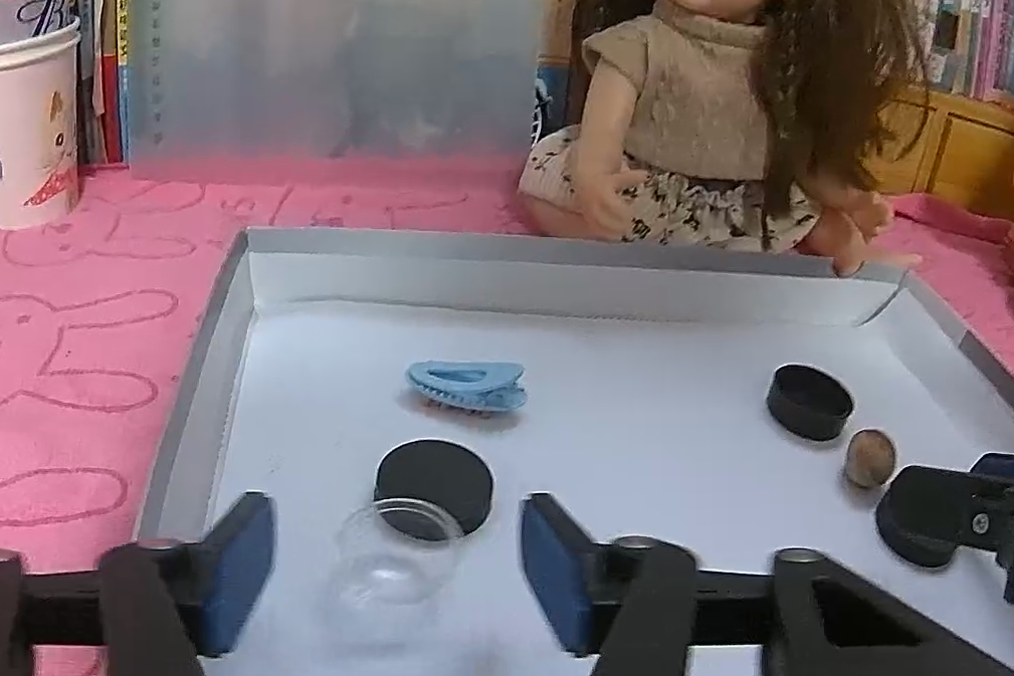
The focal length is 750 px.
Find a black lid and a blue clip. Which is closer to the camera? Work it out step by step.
Black lid: pixel (435, 486), depth ~ 20.7 cm
Blue clip: pixel (466, 386), depth ~ 23.8 cm
Compare the depths: 20.7 < 23.8
Closer: black lid
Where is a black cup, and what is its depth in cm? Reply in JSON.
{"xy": [810, 402], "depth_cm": 24.3}
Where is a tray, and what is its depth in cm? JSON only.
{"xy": [205, 378], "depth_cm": 21.5}
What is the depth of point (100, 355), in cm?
26.3
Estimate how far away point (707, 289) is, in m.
0.293
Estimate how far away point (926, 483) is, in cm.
18.2
